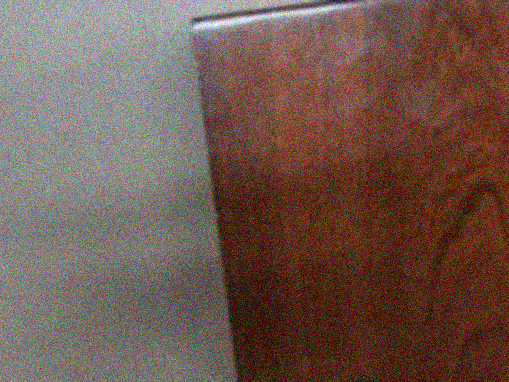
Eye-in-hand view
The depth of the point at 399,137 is 0.376 m.
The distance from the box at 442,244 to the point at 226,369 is 0.302 m.
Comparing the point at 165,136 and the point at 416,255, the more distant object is the point at 165,136.
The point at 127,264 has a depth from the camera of 0.593 m.
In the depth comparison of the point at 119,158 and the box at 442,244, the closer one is the box at 442,244.
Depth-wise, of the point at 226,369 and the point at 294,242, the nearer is the point at 294,242.
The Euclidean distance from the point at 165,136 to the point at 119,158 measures 0.047 m.
